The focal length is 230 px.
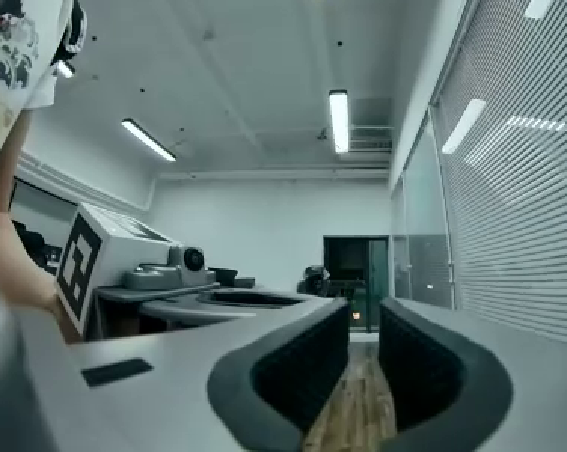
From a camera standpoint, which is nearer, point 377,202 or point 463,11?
point 463,11

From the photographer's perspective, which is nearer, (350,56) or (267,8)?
(267,8)

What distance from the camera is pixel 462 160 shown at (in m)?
0.970

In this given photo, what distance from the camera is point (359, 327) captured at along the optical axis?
13.710 feet

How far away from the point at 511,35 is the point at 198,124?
187.08 inches

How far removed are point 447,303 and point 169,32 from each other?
4093mm

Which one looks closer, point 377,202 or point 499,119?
point 499,119

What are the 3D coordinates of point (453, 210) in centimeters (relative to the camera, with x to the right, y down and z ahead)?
(103.5, -6.8, 114.5)

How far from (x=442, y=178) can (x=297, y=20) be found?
2418 millimetres

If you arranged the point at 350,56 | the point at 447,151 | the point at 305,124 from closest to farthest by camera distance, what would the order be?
the point at 447,151 → the point at 350,56 → the point at 305,124

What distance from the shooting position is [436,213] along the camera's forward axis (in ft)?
4.696

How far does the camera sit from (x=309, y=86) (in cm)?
303.7

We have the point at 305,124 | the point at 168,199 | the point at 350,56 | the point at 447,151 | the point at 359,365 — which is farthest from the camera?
the point at 168,199

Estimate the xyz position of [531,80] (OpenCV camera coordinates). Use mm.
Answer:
(776, -463, 346)

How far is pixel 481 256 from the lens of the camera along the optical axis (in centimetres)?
82.5

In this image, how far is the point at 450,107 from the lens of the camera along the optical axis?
104.0 centimetres

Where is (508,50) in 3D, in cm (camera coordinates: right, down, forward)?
(80.2, -65.7, 40.7)

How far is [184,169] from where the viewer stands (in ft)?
17.578

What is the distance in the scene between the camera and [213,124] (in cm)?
419.2

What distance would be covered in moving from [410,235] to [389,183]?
1.821 meters

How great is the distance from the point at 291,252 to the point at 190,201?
2.579 meters

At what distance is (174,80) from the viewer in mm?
3166

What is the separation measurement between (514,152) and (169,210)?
5938 millimetres
